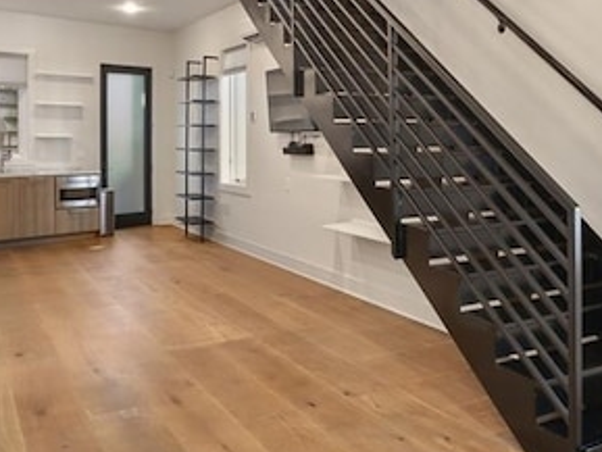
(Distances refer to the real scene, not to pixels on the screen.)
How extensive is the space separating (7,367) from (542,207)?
3094 millimetres

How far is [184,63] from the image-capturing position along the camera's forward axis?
9478 mm

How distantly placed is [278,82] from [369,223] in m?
1.89

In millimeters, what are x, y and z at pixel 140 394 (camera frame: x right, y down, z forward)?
(-780, 830, 3586)

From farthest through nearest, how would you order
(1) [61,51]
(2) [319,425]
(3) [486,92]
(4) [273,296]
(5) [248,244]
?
(1) [61,51], (5) [248,244], (4) [273,296], (3) [486,92], (2) [319,425]

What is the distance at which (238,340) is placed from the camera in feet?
14.6

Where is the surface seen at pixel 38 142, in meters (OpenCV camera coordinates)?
(-3.31, -1.11, 8.97)

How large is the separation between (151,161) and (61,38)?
2.03 meters

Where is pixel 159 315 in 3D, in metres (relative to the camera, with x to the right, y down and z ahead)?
(-0.99, 0.63, 5.08)

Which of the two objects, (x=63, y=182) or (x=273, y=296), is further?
(x=63, y=182)

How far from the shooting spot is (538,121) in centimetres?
363

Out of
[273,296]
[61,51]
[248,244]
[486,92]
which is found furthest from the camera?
[61,51]

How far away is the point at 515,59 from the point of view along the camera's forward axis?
3.76 meters

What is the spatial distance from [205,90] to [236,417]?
237 inches

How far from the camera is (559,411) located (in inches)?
101

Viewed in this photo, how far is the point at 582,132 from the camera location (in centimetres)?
334

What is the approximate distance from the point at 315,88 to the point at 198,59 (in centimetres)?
508

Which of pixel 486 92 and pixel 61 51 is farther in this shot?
pixel 61 51

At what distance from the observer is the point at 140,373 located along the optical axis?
3.88m

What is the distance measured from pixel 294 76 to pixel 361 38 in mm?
528

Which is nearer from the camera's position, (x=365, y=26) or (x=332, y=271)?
(x=365, y=26)

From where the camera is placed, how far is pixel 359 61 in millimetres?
4104

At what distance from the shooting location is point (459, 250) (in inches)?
128
